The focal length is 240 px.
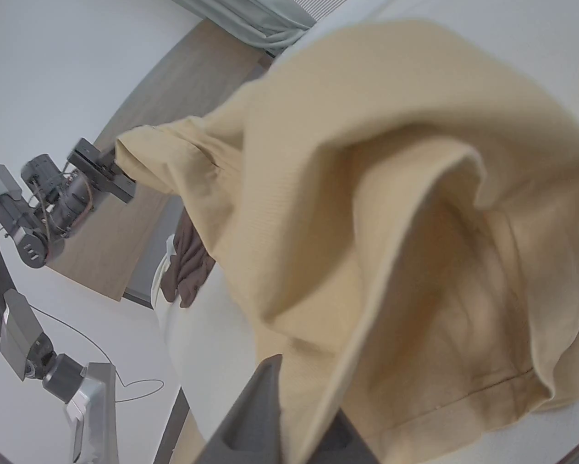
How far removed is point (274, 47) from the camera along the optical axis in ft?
3.499

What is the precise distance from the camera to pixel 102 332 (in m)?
0.781

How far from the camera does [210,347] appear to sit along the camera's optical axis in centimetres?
31.4

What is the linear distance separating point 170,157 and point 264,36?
4.029ft

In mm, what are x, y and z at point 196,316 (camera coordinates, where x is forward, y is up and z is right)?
(399, -153, -167)

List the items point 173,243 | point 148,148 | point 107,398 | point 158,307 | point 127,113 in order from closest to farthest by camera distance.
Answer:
point 148,148 < point 107,398 < point 173,243 < point 158,307 < point 127,113

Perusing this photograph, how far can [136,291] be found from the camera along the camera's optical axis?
2.757 feet

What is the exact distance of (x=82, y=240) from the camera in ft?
2.383

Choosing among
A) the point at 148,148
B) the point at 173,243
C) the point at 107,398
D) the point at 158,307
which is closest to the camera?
the point at 148,148

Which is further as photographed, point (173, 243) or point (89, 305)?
point (89, 305)

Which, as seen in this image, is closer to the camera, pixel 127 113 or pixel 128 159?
pixel 128 159

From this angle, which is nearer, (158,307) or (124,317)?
(158,307)

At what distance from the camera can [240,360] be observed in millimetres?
249

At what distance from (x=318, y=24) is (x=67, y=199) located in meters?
1.209

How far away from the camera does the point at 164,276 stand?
53.1 centimetres

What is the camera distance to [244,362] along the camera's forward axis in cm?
24.2

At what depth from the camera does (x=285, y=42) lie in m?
1.024

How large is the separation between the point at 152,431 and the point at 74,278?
823 millimetres

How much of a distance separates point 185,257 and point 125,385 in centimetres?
84.8

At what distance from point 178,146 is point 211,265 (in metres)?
0.276

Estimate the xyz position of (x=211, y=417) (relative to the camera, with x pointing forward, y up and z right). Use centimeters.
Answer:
(23.7, -22.7, -9.5)

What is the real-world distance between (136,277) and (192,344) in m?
0.651

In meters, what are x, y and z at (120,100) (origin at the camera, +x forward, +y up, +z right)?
(0.824, 0.580, -0.740)
